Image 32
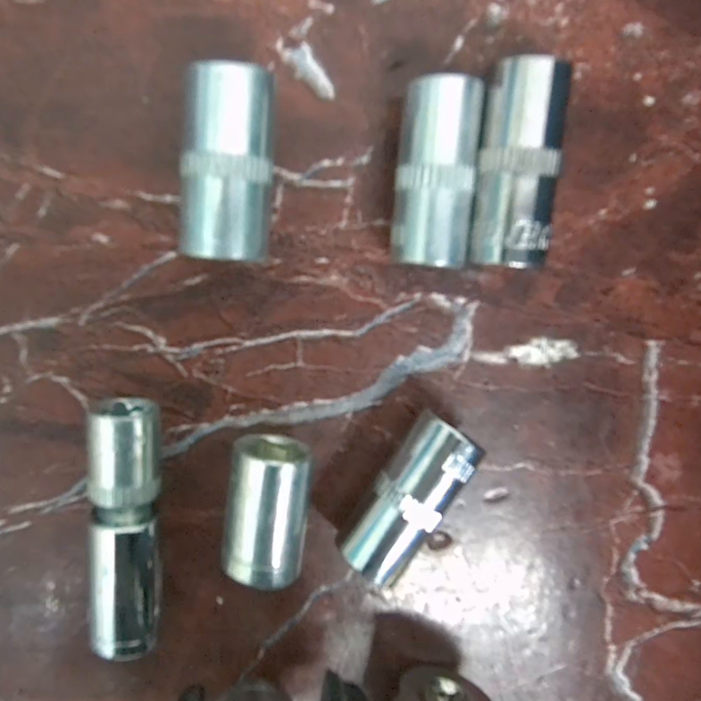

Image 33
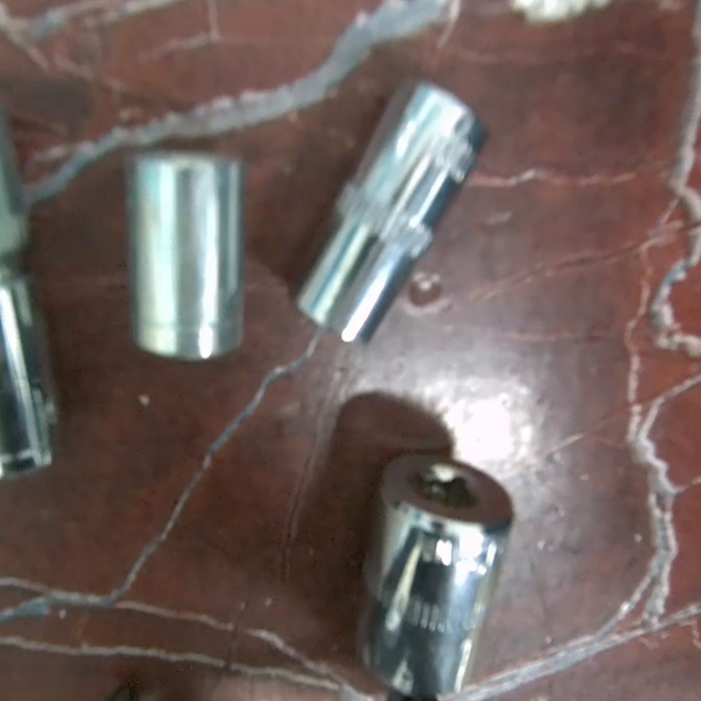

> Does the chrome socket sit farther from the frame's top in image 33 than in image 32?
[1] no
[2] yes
1
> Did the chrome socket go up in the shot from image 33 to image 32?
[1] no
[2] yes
1
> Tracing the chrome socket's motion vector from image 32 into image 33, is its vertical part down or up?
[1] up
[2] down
1
